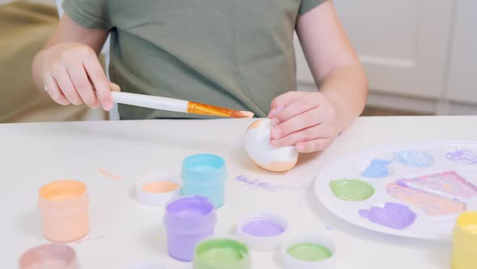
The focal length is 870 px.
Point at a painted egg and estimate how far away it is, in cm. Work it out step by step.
Location: (266, 148)
Edges: (247, 129), (290, 168)
Size in pixels = √((290 − 247)² + (168 − 129)²) = 58 px
True size ≈ 5.0 cm
Depth = focal length × true size ÷ size in pixels = 870 × 5.0 ÷ 58 = 75.0 cm
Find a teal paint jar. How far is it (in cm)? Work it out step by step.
Location: (204, 177)
Edges: (189, 155), (223, 203)
Size in pixels = √((223 − 189)² + (203 − 155)²) = 59 px
True size ≈ 4.6 cm
Depth = focal length × true size ÷ size in pixels = 870 × 4.6 ÷ 59 = 67.8 cm
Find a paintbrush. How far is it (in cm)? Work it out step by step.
Location: (173, 104)
Edges: (111, 94), (252, 115)
Size in pixels = √((252 − 111)² + (115 − 94)²) = 143 px
True size ≈ 12.8 cm
Depth = focal length × true size ÷ size in pixels = 870 × 12.8 ÷ 143 = 77.9 cm
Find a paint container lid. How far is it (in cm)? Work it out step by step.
Location: (262, 230)
Edges: (237, 230), (286, 231)
Size in pixels = √((286 − 237)² + (231 − 230)²) = 49 px
True size ≈ 3.7 cm
Depth = focal length × true size ÷ size in pixels = 870 × 3.7 ÷ 49 = 65.7 cm
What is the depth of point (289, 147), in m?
0.75
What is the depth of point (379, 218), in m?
0.67
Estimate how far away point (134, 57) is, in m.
0.99
